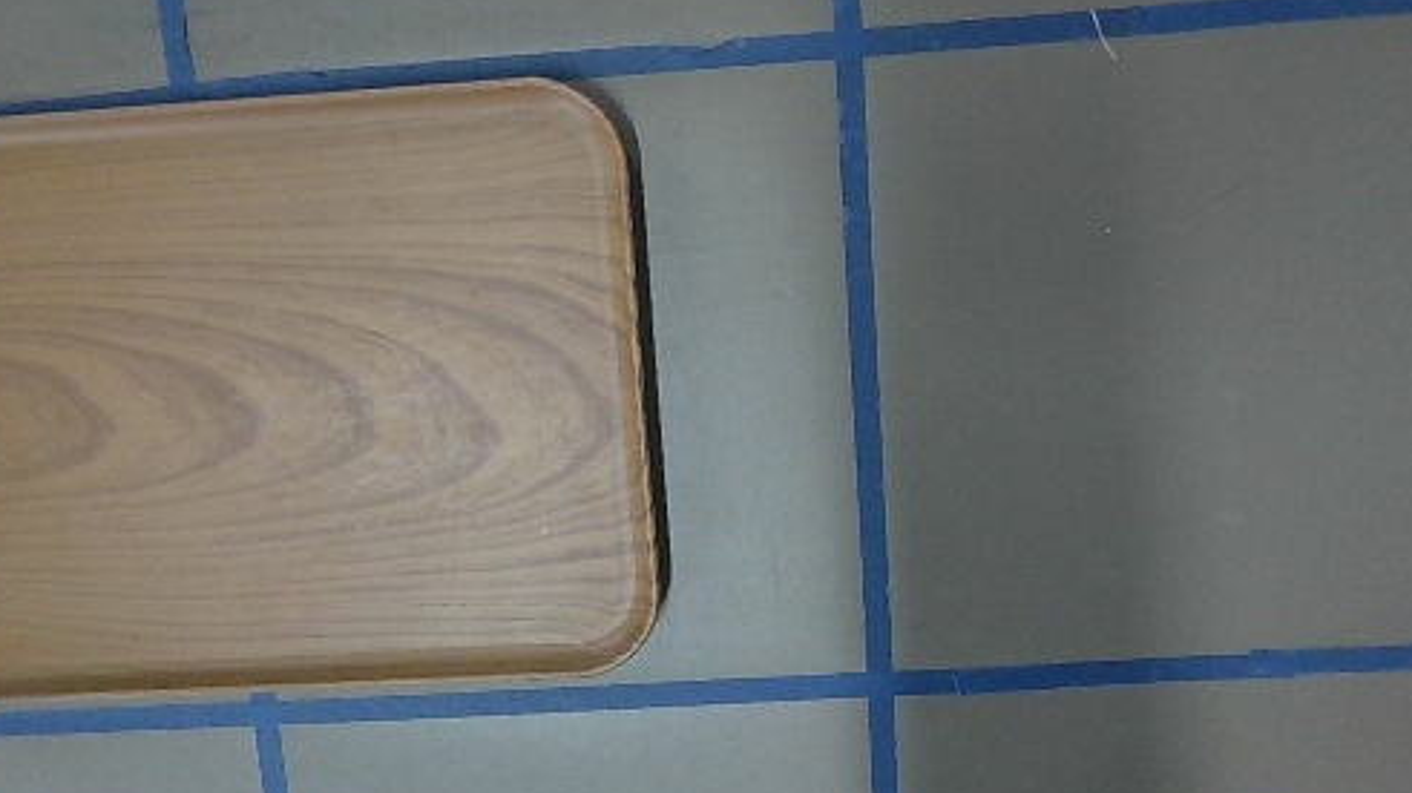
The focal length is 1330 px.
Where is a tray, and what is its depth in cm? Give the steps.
Location: (231, 389)
Endpoints: (211, 105), (252, 684)
Span in the image = sqrt((252 - 211)**2 + (684 - 105)**2) = 580 px
True span ~ 22.1 cm
Depth = focal length * true span / span in the image = 1330 * 22.1 / 580 = 50.7 cm
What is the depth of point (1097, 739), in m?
0.50
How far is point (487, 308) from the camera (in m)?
0.49
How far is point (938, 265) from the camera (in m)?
0.48
